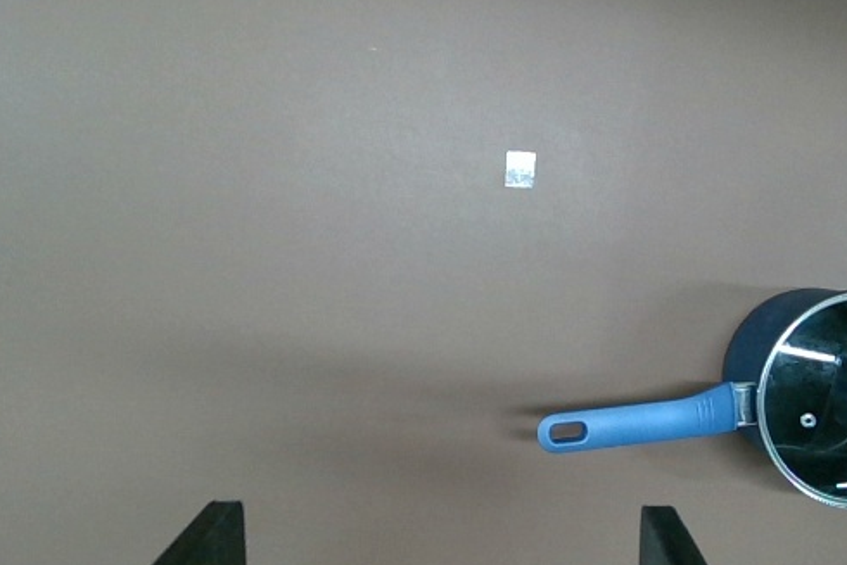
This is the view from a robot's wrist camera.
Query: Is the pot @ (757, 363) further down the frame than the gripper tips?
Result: no
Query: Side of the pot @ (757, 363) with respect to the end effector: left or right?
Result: right
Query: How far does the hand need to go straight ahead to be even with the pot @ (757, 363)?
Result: 35.4 cm
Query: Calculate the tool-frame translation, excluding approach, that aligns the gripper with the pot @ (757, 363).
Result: 22.0 cm to the right, 4.6 cm down
